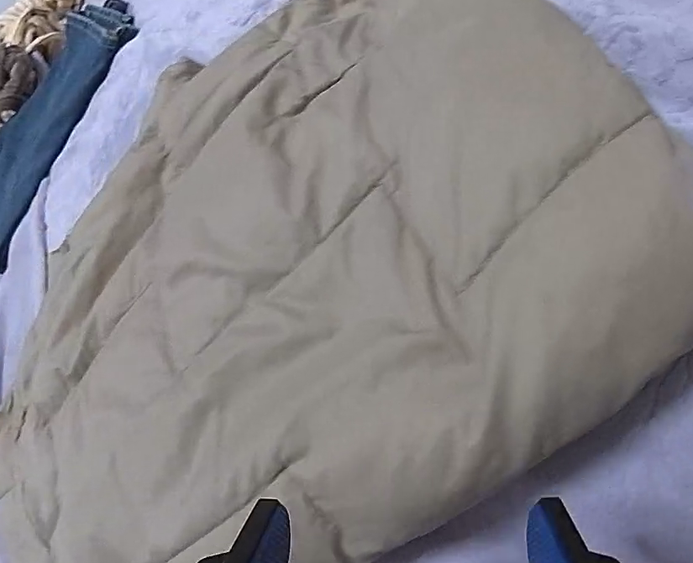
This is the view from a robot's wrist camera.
Question: The spot at pixel x=654, y=6 or the spot at pixel x=151, y=22: which one is nearer the camera? Reply in plain English.
Answer: Between the spot at pixel x=151, y=22 and the spot at pixel x=654, y=6, the nearer to the camera turns out to be the spot at pixel x=654, y=6.

Question: What's the distance to the spot at pixel x=613, y=325 from the camera position in inches? Reply in plain English.
Answer: Along the camera's viewing axis, the spot at pixel x=613, y=325 is 4.8 in out.

Question: How far off is the spot at pixel x=672, y=292 from whoever took this picture in inches? Reply in plain English.
Answer: The spot at pixel x=672, y=292 lies at roughly 4.5 in from the camera.

Question: How far does the spot at pixel x=11, y=347 lie from the point of view of this shot in inches? Reply in plain English.
Answer: The distance between the lens and the spot at pixel x=11, y=347 is 22.1 in.

Question: If you measured straight from the spot at pixel x=613, y=325 to the spot at pixel x=672, y=292 with a ruler, what would you get in inches? Reply in plain English.
Answer: Taking depth into account, the spot at pixel x=613, y=325 and the spot at pixel x=672, y=292 are 0.7 in apart.

Question: Using depth, how far is the spot at pixel x=51, y=237 from the spot at pixel x=151, y=22 in inches? Reply in plain English.
Answer: The estimated distance from the spot at pixel x=151, y=22 to the spot at pixel x=51, y=237 is 11.8 in.

Question: How far off is the spot at pixel x=51, y=237 from whoever took this picture in inches? Reply in plain English.
Answer: The distance between the lens and the spot at pixel x=51, y=237 is 22.6 in.

Question: how far is the spot at pixel x=166, y=552 from the spot at pixel x=654, y=6 in real life
Answer in inches. Reply in plain English.
Answer: The direct distance between the spot at pixel x=654, y=6 and the spot at pixel x=166, y=552 works out to 13.2 in.

